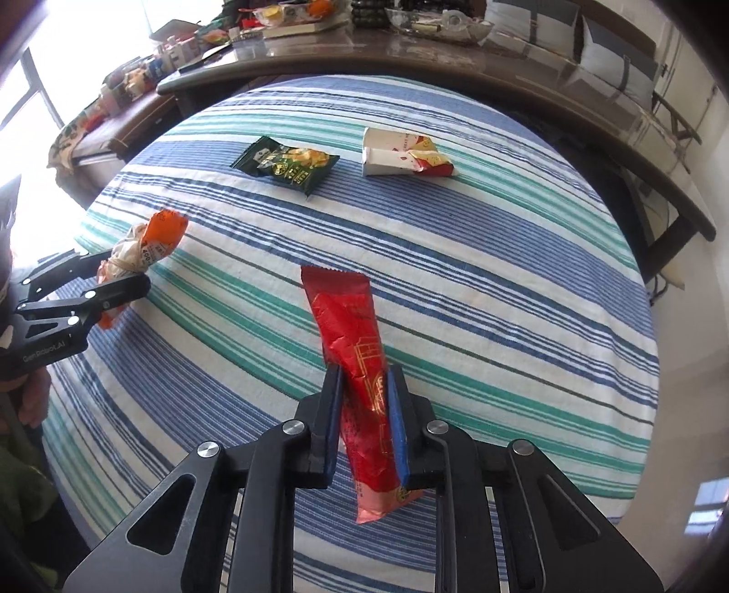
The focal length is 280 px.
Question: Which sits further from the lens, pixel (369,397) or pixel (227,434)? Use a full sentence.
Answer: Depth comparison of pixel (227,434) and pixel (369,397): the farther is pixel (227,434).

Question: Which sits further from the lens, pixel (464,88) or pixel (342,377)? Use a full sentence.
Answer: Depth comparison of pixel (342,377) and pixel (464,88): the farther is pixel (464,88).

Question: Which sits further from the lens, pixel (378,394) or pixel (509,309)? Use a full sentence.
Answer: Depth comparison of pixel (509,309) and pixel (378,394): the farther is pixel (509,309).

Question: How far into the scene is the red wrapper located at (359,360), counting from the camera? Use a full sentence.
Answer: From where the picture was taken, the red wrapper located at (359,360) is about 0.117 m away.

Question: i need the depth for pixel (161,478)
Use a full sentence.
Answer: The depth at pixel (161,478) is 0.118 m.

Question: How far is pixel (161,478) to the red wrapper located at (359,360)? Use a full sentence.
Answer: Going straight from pixel (161,478) to the red wrapper located at (359,360) covers 0.154 m.

